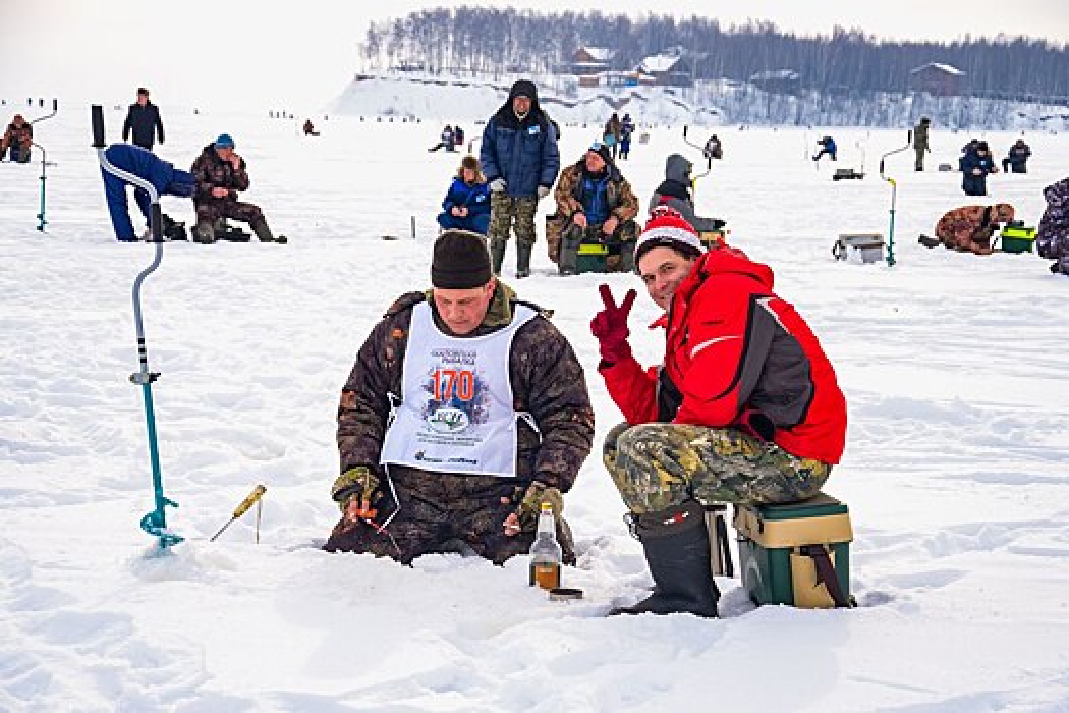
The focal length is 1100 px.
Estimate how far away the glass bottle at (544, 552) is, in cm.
352.1
